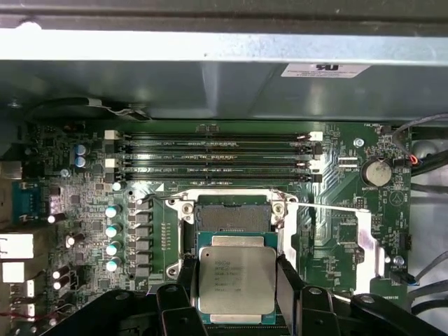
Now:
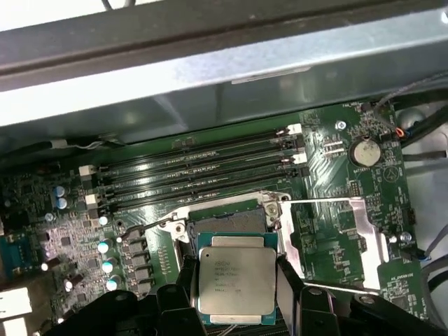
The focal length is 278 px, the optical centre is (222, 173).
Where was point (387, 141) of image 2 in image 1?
[399, 166]
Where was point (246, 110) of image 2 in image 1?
[277, 108]
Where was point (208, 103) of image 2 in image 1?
[250, 91]
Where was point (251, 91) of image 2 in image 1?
[292, 88]
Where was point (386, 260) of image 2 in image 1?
[381, 274]
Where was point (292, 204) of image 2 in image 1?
[300, 207]
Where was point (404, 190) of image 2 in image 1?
[405, 215]
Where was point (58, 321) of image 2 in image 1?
[53, 275]
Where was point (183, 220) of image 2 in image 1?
[192, 201]
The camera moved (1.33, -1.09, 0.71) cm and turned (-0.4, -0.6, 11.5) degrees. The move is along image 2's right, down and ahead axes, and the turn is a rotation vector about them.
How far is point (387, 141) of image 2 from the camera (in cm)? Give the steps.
In image 1: (399, 166)
Lens distortion: small
Without the rotation = (399, 166) rotated by (0.4, 0.6, -11.5) degrees = (398, 128)
Disparity in y = 128 - 141 = -13 px
Pixels from centre = 128 - 173 = -45 px
Depth = (focal length * move down - pixels from centre * move ahead) / disparity = (278 * (-1.09) - (-45) * 0.71) / (-13) = (-303.02 - (-31.95)) / (-13) = -271.07 / (-13) = 20.9 cm
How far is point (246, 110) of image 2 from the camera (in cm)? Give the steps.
In image 1: (277, 108)
Lens distortion: small
Without the rotation = (277, 108) rotated by (0.4, 0.6, -11.5) degrees = (266, 96)
Disparity in x = 266 - 246 = 20 px
Pixels from centre = 266 - 222 = 44 px
Depth = (focal length * move right - pixels from centre * move ahead) / disparity = (278 * 1.33 - 44 * 0.71) / 20 = (369.74 - 31.24) / 20 = 338.5 / 20 = 16.9 cm
